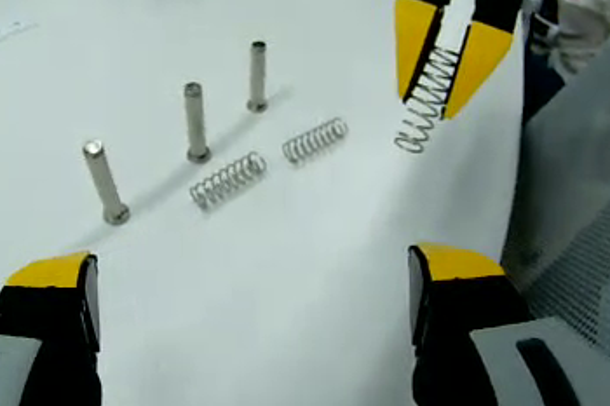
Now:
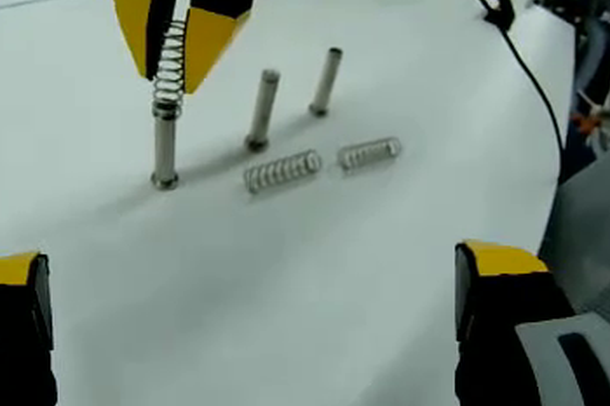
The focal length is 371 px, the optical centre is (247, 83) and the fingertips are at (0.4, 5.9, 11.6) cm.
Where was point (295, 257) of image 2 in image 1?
[255, 264]
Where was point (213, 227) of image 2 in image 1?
[171, 250]
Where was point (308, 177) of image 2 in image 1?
[255, 179]
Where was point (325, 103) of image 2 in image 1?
[261, 97]
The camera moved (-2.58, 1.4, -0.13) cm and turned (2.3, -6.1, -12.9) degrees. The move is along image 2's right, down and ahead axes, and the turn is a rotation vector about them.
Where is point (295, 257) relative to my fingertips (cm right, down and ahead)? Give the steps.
Match in image 1: (255, 264)
Lens distortion: too large to triangulate
Depth by eye: about 18.9 cm
Right of the camera: about 2.7 cm
Down from the camera: about 9.6 cm
From the fingertips = (right, down, depth) - fingertips = (2.7, 9.6, 18.9) - (0.4, 5.9, 11.6) = (2.3, 3.7, 7.3) cm
If I closed now, would that point be between the fingertips? no
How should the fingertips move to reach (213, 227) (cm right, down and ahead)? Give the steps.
Match in image 1: (171, 250)
Lens distortion: too large to triangulate
Depth by eye: about 19.9 cm
Right of the camera: about -1.9 cm
Down from the camera: about 8.2 cm
From the fingertips = (right, down, depth) - fingertips = (-1.9, 8.2, 19.9) - (0.4, 5.9, 11.6) = (-2.3, 2.3, 8.3) cm
If I closed now, would that point be between the fingertips? no
